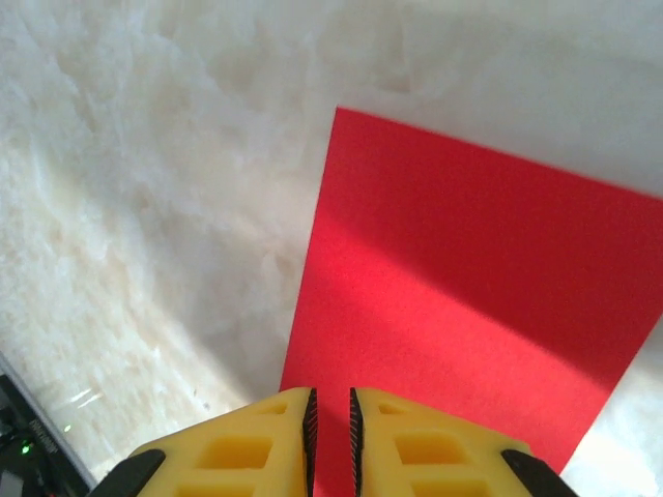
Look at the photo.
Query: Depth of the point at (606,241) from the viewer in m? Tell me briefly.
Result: Roughly 0.096 m.
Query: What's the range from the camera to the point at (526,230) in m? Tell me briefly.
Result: Close to 0.105 m.
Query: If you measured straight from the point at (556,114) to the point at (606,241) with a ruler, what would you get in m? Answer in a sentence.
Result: That's roughly 0.032 m.
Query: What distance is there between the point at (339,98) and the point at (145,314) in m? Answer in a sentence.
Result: It's about 0.167 m.
